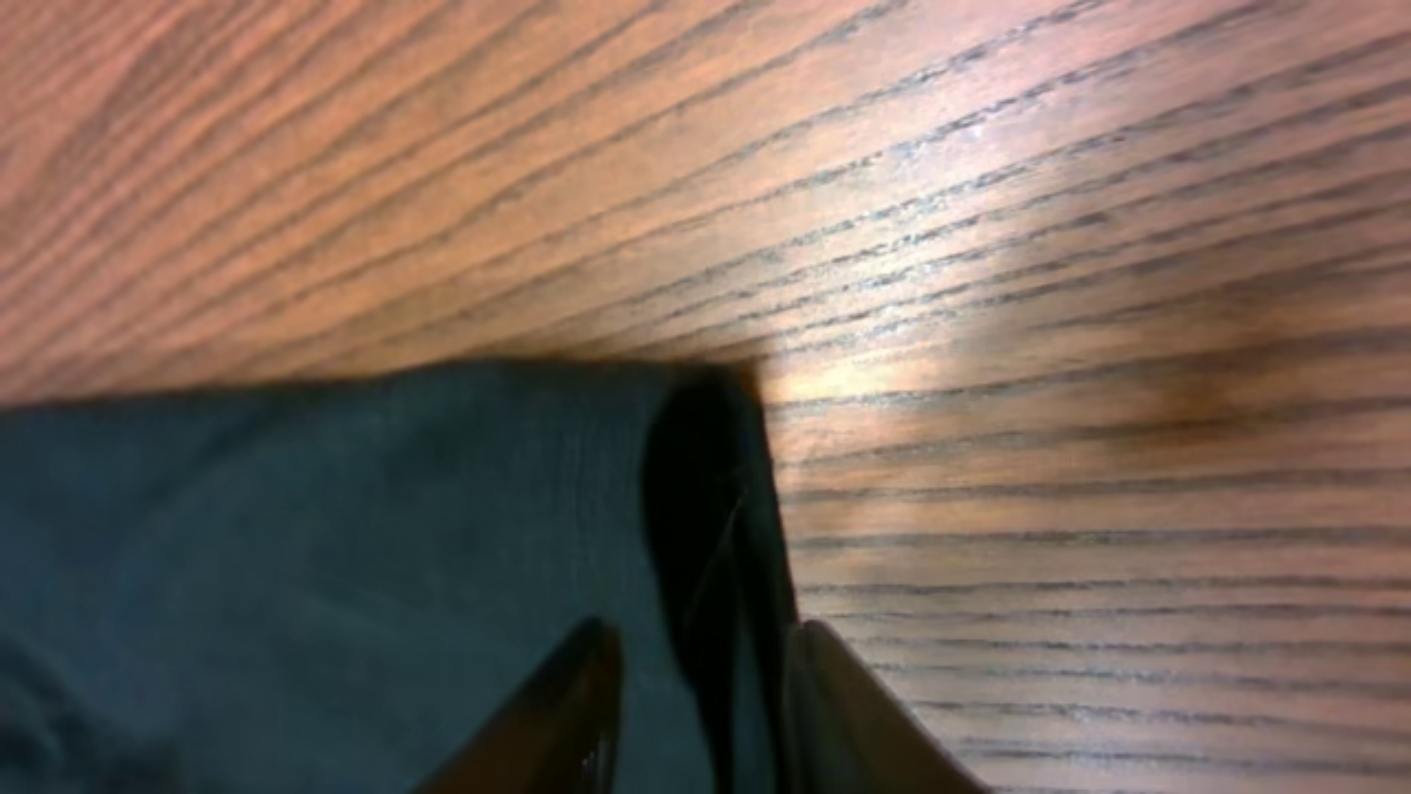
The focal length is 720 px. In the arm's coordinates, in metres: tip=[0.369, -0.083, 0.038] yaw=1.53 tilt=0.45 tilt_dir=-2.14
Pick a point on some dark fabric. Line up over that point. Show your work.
Dark fabric: pixel (305, 559)
Going straight down, the gripper lands at: (793, 531)
Gap right in the picture ≈ -0.139 m
Gap up in the picture ≈ -0.033 m
Picture right, in the arm's axes = (cos(yaw), sin(yaw)) = (cos(1.53), sin(1.53)) = (0.041, 0.999)
Picture up, in the arm's axes = (-sin(yaw), cos(yaw)) = (-0.999, 0.041)
Move = gap right × picture right + gap up × picture up = -0.139 × (0.041, 0.999) + (-0.033) × (-0.999, 0.041) = (0.027, -0.140) m
Goal = tip + move = (0.369, -0.083) + (0.027, -0.140) = (0.396, -0.223) m
Length of the move = √(0.027² + (-0.140)²) = 0.143 m
Lined up already (within 0.02 m)? 0.143 ≥ 0.02, so no
